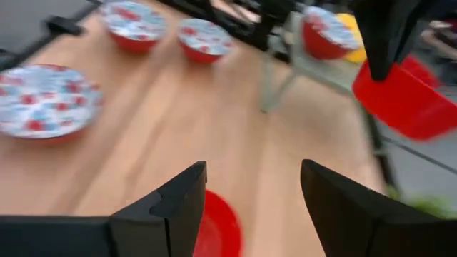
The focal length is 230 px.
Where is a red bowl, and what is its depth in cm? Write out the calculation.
Position in the image: (321, 48)
Endpoints: (302, 33), (338, 58)
Size in pixels = √((338 - 302)² + (58 - 33)²) = 44 px
Actual size ≈ 8.0 cm
Depth = focal length · actual size / size in pixels = 230 · 8.0 / 44 = 41.8 cm
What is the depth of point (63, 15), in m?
0.438
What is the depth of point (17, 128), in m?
0.283
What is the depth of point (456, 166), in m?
2.387
